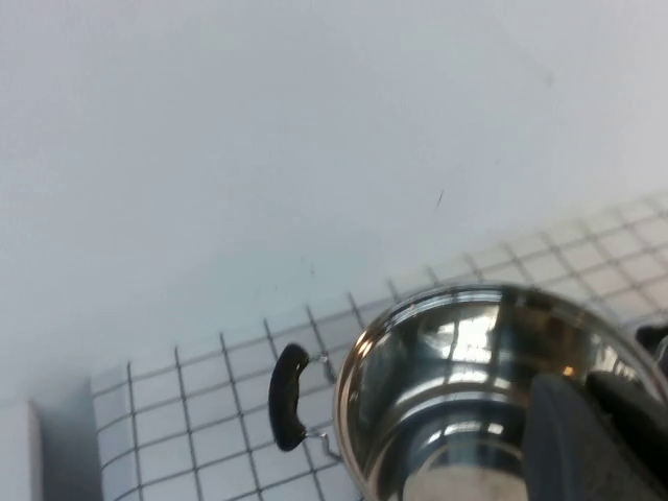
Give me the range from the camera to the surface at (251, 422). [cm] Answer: 60.8
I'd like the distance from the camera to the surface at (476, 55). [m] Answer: 0.580
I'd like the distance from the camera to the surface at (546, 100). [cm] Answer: 63.5
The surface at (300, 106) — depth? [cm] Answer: 56.0
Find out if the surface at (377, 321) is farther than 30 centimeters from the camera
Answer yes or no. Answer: Yes
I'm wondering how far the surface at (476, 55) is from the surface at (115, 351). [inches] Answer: 18.4
